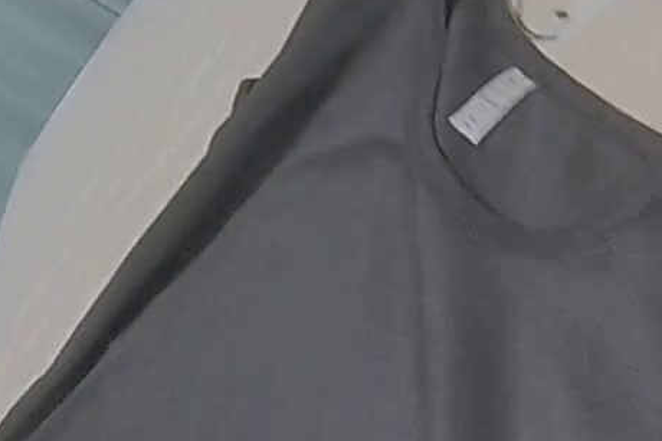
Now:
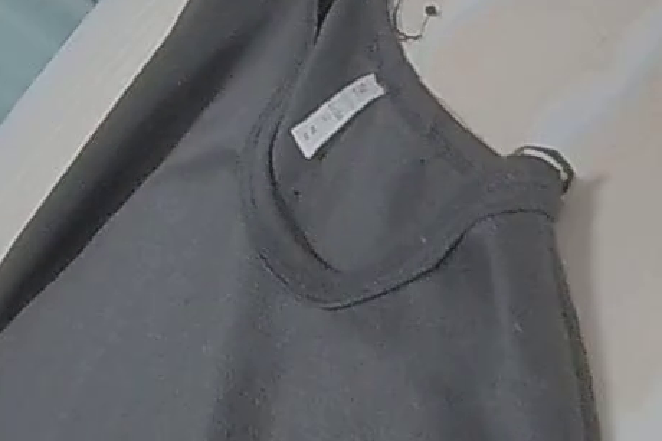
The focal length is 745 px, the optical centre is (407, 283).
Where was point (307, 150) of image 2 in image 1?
[472, 137]
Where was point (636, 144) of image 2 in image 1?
out of view
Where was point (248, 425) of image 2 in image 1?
[481, 359]
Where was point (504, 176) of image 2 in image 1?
out of view
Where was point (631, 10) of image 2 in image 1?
out of view
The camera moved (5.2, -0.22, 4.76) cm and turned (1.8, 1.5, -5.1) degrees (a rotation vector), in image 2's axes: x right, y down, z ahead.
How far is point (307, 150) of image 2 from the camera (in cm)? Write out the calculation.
Same point in image 1: (472, 137)
Lens distortion: small
Without the rotation = (472, 137) rotated by (-1.8, -1.5, 5.1) degrees = (464, 167)
Shift in x = 464 - 307 = 157 px
Pixels from centre = 464 - 407 = 57 px
Depth = (focal length * move right - pixels from centre * move ahead) / shift = (745 * 5.2 - 57 * 4.76) / 157 = (3874 - 271.32) / 157 = 3602.68 / 157 = 22.9 cm
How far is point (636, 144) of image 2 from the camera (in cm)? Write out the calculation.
Same point in image 1: out of view, so can't triangulate
Estimated depth: about 14.2 cm
